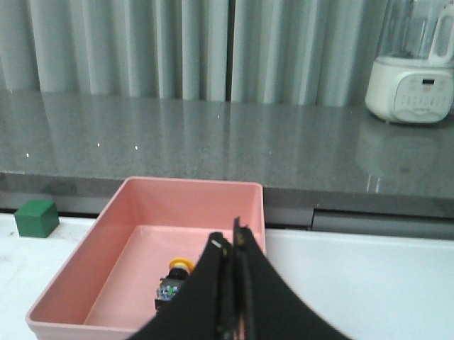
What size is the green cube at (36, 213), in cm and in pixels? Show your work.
Physical span ≈ 6.5 cm
Edges: (36, 200), (36, 236)
Apparent span = 236 - 200 = 36 px
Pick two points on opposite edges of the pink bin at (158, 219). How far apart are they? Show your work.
Physical span ≈ 37.0 cm
Edges: (27, 320), (247, 182)
Apparent span = sqrt((247 - 27)^2 + (320 - 182)^2) = 260 px
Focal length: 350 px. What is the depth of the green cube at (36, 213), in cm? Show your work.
Depth = focal length * physical span / apparent span = 350 * 6.5 / 36 = 63.2 cm
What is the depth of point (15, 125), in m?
0.881
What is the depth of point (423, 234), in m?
0.648
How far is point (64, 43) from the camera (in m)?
1.207
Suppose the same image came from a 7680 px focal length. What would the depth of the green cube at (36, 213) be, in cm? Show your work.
Depth = focal length * physical span / apparent span = 7680 * 6.5 / 36 = 1386.7 cm
